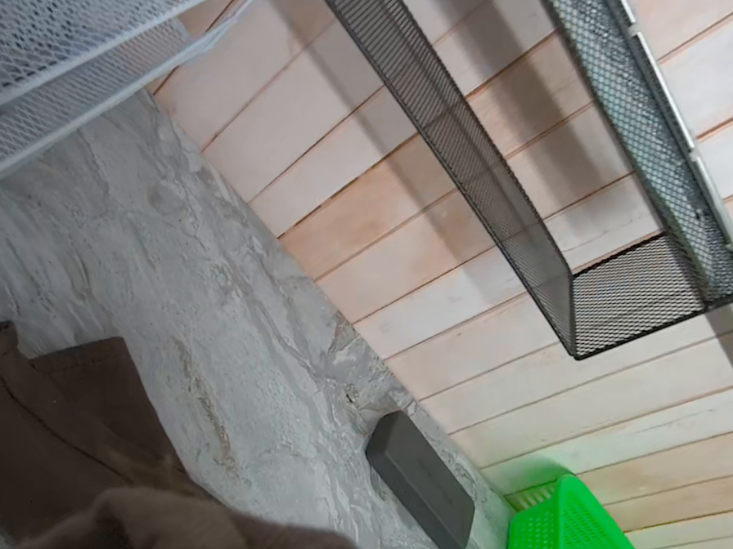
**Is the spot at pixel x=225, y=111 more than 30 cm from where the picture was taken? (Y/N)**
Y

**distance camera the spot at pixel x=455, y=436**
75.3 cm

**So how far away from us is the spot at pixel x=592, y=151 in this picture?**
50.5 cm

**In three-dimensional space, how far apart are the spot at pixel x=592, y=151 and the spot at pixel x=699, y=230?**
16.7 cm

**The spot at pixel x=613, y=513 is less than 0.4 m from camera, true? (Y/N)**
N

